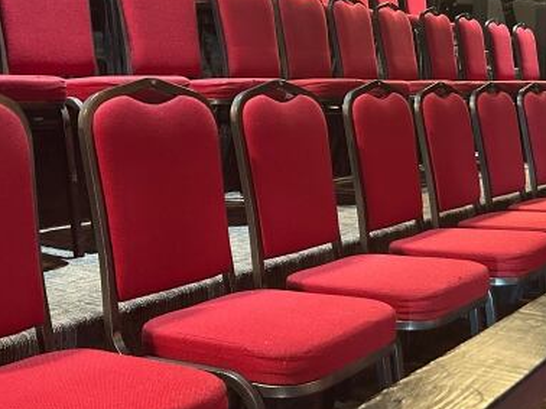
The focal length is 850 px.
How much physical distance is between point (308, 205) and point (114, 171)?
47cm

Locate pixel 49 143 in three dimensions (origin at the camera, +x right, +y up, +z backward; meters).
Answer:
(-0.55, 0.15, -2.12)

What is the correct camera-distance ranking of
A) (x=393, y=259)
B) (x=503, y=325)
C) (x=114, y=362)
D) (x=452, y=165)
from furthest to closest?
(x=452, y=165), (x=393, y=259), (x=114, y=362), (x=503, y=325)

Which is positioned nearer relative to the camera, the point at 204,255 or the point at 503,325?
the point at 503,325

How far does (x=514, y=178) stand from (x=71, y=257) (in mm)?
1261

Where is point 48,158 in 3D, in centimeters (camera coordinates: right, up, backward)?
(-55, 12, -211)

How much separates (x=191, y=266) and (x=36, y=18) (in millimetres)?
866

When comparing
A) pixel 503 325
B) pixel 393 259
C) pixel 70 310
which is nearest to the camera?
pixel 503 325

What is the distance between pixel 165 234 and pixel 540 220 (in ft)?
3.44

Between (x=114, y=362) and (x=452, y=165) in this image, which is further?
(x=452, y=165)

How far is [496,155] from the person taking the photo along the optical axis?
2.23 m

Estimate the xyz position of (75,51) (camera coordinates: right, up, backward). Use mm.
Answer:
(-450, 350, -1929)

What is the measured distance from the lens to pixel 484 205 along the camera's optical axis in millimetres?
2266

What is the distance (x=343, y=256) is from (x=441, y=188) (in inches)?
12.2

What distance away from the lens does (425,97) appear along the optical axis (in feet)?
6.41

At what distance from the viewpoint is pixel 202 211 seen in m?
1.30

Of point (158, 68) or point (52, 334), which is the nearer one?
point (52, 334)

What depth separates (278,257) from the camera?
1.60 m

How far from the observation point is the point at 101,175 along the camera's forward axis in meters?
1.15

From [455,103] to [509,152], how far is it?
0.32 metres

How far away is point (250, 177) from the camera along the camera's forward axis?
1408mm

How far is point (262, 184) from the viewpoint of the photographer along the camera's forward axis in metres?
1.43

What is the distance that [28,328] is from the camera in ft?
3.49
